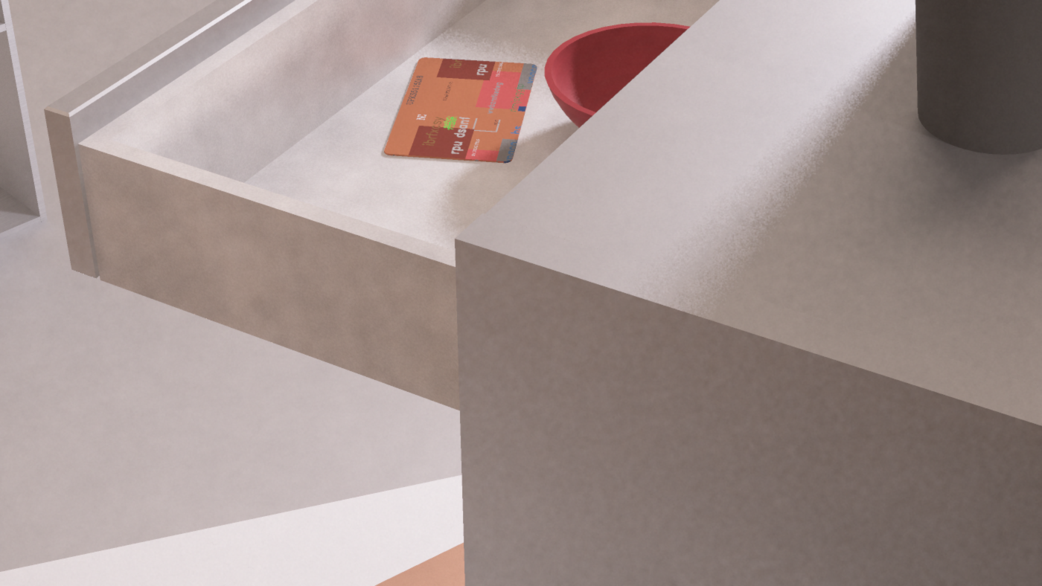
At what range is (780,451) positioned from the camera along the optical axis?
0.538m

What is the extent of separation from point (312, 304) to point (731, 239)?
0.164 meters

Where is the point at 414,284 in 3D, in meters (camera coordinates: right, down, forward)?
(-0.036, -0.003, 0.619)

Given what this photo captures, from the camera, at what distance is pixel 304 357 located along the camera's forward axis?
2.464 meters

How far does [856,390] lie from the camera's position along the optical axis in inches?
20.18

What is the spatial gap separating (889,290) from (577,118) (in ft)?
0.792

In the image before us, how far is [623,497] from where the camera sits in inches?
22.88

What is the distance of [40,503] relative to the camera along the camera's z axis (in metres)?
2.228

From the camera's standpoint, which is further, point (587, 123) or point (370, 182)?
point (370, 182)

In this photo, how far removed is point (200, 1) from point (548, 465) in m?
2.861

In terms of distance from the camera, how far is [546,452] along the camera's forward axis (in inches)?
23.17

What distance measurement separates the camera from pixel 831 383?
1.691 ft

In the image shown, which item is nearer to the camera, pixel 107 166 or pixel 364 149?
pixel 107 166

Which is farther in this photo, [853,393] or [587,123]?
[587,123]

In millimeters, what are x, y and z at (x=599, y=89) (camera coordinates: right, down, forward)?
(34, -88, 802)

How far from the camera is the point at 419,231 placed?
2.382 ft

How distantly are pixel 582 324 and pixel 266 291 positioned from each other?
15.3cm
